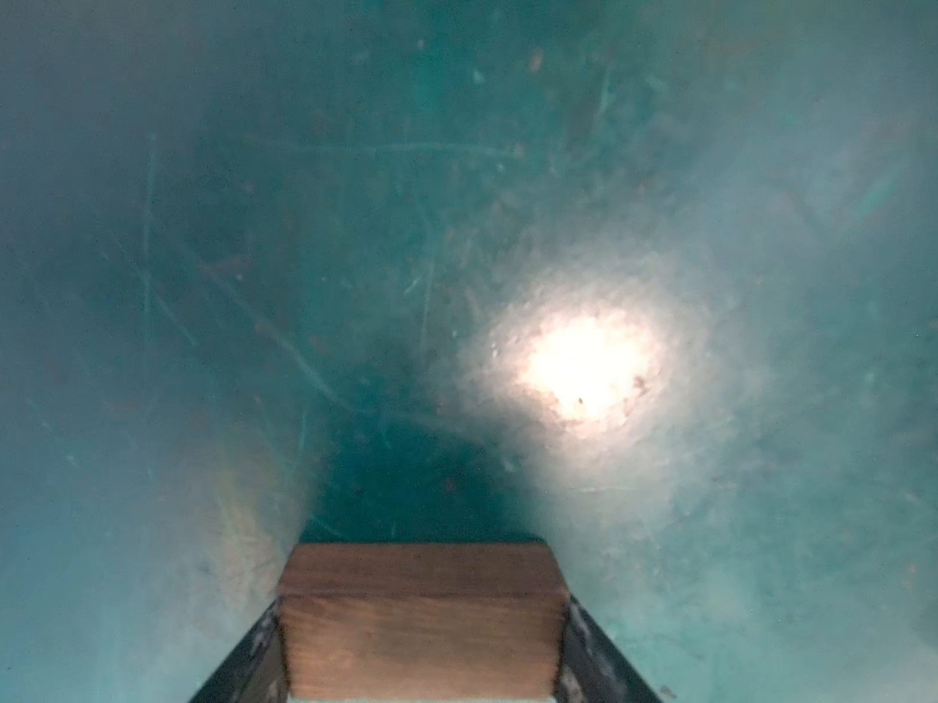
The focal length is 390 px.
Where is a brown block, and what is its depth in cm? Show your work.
Location: (403, 621)
Opposite edges: (280, 622), (564, 621)
Size in pixels = sqrt((564 - 280)^2 + (622 - 621)^2) = 284 px
True size ≈ 5.8 cm
Distance = focal length * true size / size in pixels = 390 * 5.8 / 284 = 8.0 cm
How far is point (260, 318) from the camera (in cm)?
7.7
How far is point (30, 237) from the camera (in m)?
0.073
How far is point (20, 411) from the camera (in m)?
0.083
